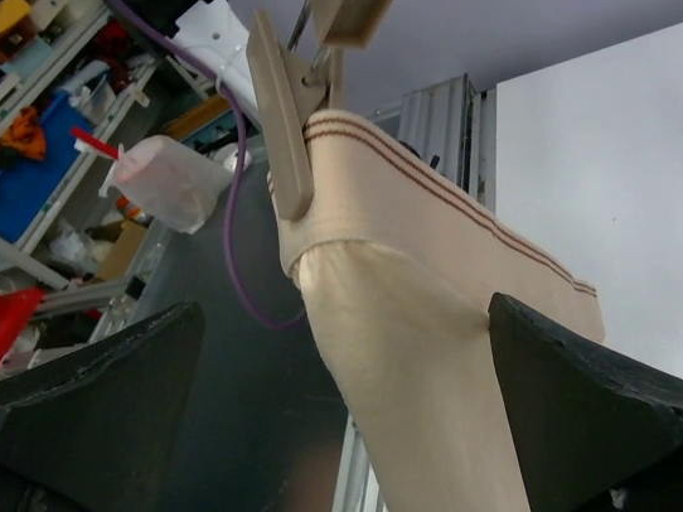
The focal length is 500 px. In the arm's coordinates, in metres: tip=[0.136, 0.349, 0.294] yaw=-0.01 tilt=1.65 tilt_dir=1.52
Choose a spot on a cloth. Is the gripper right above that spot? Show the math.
Cloth: at (397, 261)
Where the gripper would land: (344, 307)
Error right in the image: about 0.024 m
Error up in the image: about -0.004 m
Image right, in the arm's axes = (cos(yaw), sin(yaw)) = (cos(-0.01), sin(-0.01)) = (1.000, -0.010)
Image up, in the arm's axes = (-sin(yaw), cos(yaw)) = (0.010, 1.000)
Move = error right * image right + error up * image up = 0.024 * (1.000, -0.010) + (-0.004) * (0.010, 1.000) = (0.024, -0.004) m
Target = tip + move = (0.136, 0.349) + (0.024, -0.004) = (0.160, 0.345) m
Length of the move = sqrt(0.024^2 + (-0.004)^2) = 0.024 m
Lined up (within 0.02 m)? 0.024 >= 0.02, so no
